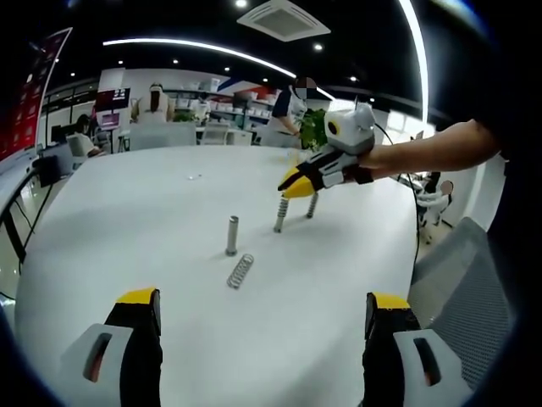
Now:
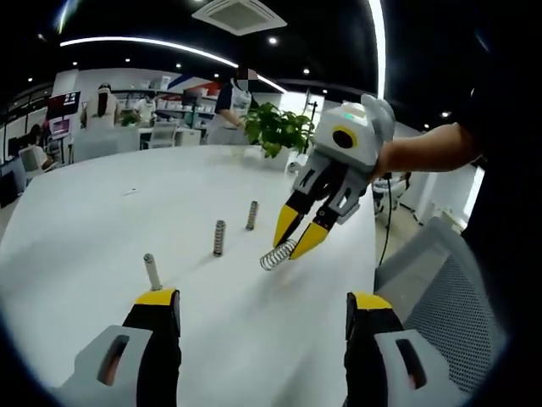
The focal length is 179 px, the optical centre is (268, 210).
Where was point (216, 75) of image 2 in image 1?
[265, 80]
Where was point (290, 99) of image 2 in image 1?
[338, 106]
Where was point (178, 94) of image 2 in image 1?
[228, 96]
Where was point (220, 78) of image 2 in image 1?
[269, 83]
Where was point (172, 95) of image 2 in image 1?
[222, 97]
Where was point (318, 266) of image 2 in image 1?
[364, 253]
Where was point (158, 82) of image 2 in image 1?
[208, 84]
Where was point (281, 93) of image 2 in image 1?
[330, 100]
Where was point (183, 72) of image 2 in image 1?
[231, 75]
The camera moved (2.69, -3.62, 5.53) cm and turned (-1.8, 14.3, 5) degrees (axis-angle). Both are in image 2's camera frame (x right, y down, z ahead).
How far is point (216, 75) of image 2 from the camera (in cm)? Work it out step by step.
Same point in image 1: (265, 80)
Lens distortion: too large to triangulate
Estimated depth ≈ 407.5 cm
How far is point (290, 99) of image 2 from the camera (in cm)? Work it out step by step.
Same point in image 1: (338, 106)
Lens distortion: too large to triangulate
Estimated depth ≈ 477.3 cm
